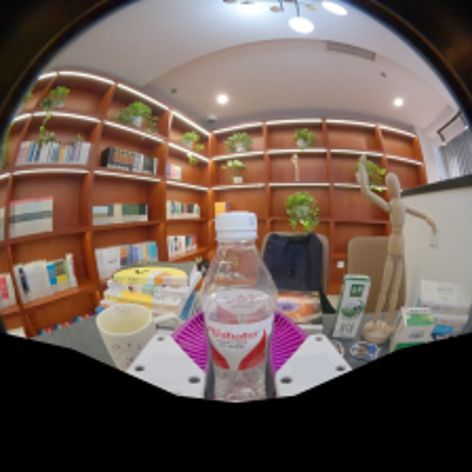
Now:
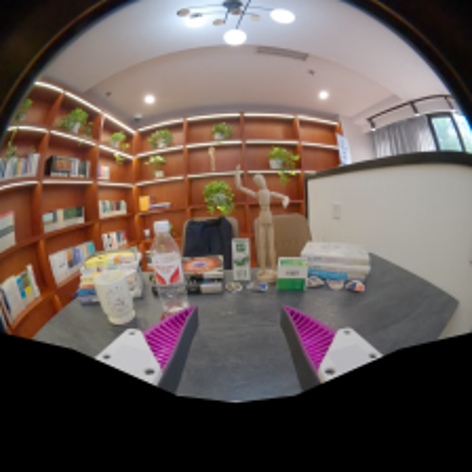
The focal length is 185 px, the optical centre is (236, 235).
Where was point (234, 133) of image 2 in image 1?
[318, 141]
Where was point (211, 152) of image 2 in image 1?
[294, 160]
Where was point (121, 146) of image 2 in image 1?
[194, 147]
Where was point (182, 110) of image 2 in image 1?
[259, 113]
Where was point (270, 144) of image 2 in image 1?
[355, 154]
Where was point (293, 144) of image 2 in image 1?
[378, 156]
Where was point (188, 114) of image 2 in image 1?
[267, 118]
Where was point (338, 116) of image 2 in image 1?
[414, 128]
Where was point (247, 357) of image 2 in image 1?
out of view
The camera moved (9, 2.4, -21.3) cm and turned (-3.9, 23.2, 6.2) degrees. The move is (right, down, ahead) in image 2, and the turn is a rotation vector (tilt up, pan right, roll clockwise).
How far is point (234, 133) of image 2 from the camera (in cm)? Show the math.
Match in image 1: (318, 141)
Lens distortion: too large to triangulate
Estimated depth ≈ 228.4 cm
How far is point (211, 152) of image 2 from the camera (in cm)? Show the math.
Match in image 1: (294, 160)
Lens distortion: too large to triangulate
Estimated depth ≈ 225.3 cm
